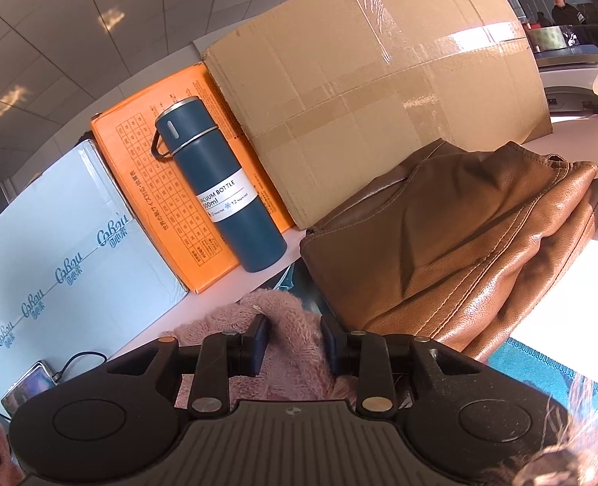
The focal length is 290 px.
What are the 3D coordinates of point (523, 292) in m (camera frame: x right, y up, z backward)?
(0.119, -0.025, -0.118)

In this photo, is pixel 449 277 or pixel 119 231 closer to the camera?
pixel 449 277

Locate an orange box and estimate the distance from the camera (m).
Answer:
(146, 148), 0.326 m

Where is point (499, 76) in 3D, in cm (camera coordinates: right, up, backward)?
(25.2, 21.0, -25.0)

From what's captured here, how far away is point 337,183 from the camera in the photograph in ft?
1.15

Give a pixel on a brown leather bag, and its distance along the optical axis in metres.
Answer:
(456, 234), 0.169 metres

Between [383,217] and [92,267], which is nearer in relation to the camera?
[383,217]

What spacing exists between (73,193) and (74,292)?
138 mm

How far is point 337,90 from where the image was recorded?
29.8 cm

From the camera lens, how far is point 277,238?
13.99 inches

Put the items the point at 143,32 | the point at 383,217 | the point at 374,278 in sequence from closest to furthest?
the point at 374,278 < the point at 383,217 < the point at 143,32

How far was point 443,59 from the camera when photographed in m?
0.26

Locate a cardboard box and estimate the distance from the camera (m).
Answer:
(379, 90), 0.292 m

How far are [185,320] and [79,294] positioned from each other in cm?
16.9

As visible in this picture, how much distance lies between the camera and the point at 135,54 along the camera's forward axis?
2552 mm

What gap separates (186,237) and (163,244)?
3.3cm

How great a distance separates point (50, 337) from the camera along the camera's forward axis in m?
0.29

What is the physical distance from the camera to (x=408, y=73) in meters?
0.28

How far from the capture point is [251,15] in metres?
3.24

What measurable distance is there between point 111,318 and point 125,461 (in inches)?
15.50

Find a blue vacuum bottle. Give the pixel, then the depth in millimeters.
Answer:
(220, 195), 311 millimeters
